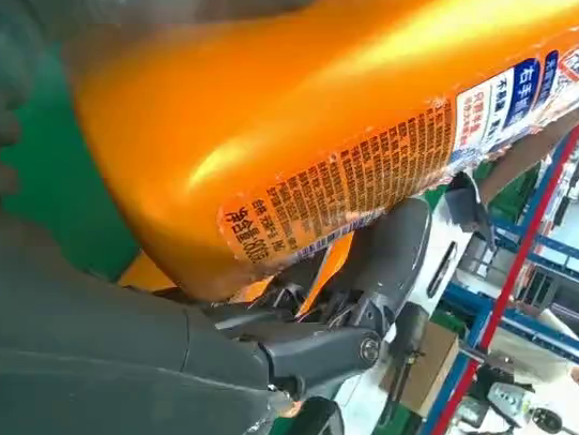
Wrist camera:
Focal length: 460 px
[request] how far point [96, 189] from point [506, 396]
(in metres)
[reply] about 3.91 metres
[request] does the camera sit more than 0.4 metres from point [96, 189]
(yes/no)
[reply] no
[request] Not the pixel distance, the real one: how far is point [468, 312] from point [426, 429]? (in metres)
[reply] about 0.63 metres
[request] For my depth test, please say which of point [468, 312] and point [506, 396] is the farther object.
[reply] point [506, 396]
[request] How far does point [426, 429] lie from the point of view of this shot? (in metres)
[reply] about 2.24 metres
